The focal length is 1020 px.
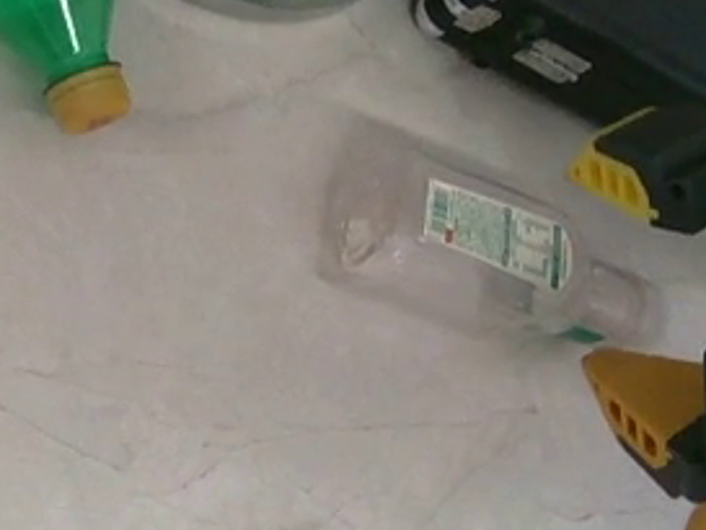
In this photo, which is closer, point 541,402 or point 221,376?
point 221,376

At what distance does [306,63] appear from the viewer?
19.06 inches

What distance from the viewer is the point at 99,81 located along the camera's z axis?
372mm

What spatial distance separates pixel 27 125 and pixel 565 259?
0.797 ft

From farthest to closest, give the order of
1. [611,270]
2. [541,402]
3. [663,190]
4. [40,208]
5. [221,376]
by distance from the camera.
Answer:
[611,270] > [541,402] > [221,376] > [40,208] > [663,190]

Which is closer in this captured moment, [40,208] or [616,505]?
[40,208]

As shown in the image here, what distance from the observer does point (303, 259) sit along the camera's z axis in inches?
18.01

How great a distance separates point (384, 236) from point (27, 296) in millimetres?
163

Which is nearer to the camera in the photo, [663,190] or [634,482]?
[663,190]

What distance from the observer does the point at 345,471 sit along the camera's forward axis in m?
0.45

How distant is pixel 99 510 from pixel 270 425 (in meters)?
0.08

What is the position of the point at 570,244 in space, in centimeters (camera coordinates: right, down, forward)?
(9.4, -1.0, 48.0)

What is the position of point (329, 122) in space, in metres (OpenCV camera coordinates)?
(-0.012, -0.067, 0.483)

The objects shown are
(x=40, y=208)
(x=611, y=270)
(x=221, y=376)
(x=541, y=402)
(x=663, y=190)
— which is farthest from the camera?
(x=611, y=270)

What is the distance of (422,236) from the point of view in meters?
0.45

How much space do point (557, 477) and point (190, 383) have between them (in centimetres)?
19.2

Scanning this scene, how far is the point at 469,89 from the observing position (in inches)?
21.19

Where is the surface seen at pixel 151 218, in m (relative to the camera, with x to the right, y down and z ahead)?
(-0.084, -0.019, 0.420)

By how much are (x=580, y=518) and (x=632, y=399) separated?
96mm

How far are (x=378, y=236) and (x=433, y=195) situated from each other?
0.03 m

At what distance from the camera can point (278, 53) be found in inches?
18.75

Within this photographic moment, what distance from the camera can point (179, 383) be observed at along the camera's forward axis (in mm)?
410

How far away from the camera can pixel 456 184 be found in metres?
0.47
